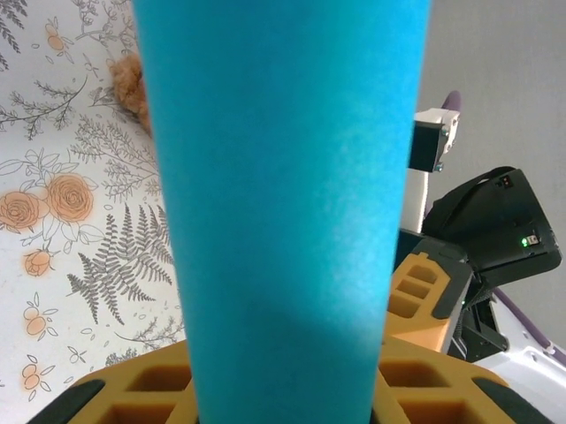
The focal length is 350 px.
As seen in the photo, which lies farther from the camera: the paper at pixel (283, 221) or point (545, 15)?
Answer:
Point (545, 15)
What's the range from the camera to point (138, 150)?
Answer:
Approx. 13.9 in
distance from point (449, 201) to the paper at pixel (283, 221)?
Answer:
Approx. 8.9 in
